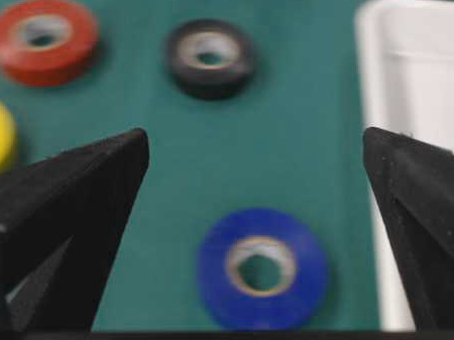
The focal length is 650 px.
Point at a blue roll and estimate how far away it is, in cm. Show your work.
Location: (239, 307)
Edges: (198, 269), (327, 269)
Span in the image = 327 − 198 = 129 px
Actual span ≈ 7.2 cm
Distance = focal length × actual span / span in the image = 650 × 7.2 / 129 = 36.3 cm
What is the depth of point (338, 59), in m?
0.50
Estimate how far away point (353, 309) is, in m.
0.37
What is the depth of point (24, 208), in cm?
9.6
